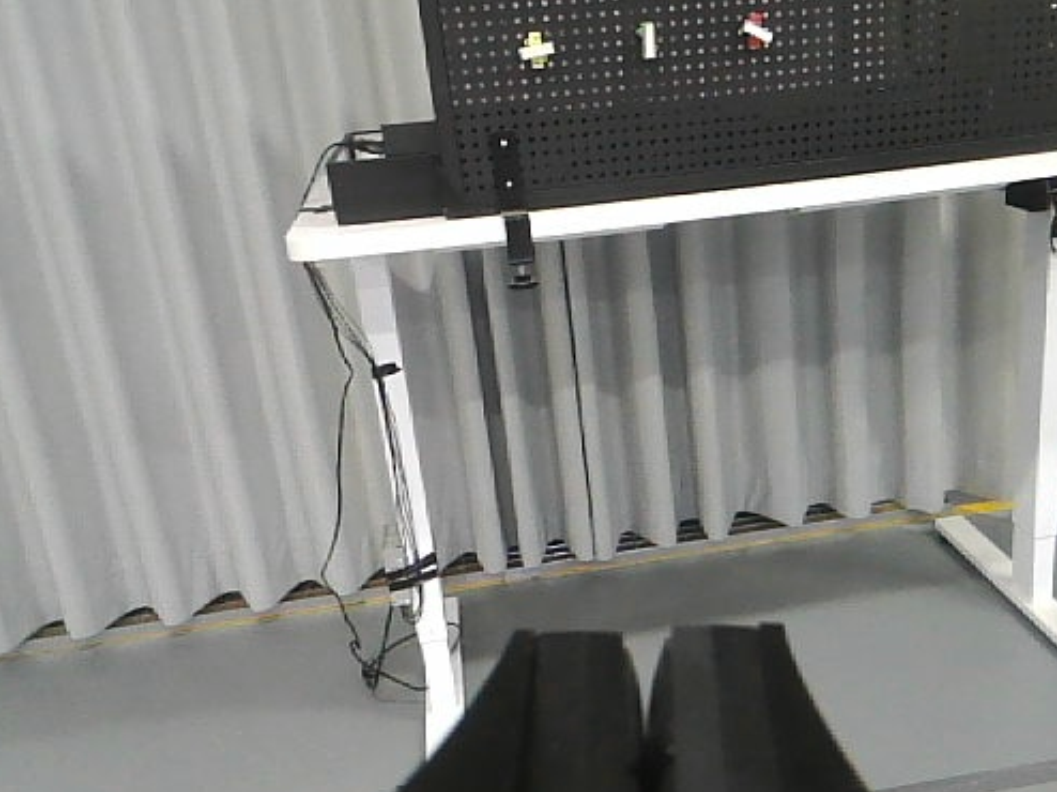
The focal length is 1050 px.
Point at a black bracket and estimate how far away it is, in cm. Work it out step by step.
Pixel: (510, 189)
Edge pixels: (502, 131), (524, 288)
Size in the image = √((524 − 502)² + (288 − 131)²) = 159 px
Real size ≈ 17.7 cm
Distance = focal length × real size ÷ size in the image = 1050 × 17.7 ÷ 159 = 116.9 cm
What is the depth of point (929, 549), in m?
2.15
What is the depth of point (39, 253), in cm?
180.5
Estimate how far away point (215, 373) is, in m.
1.89
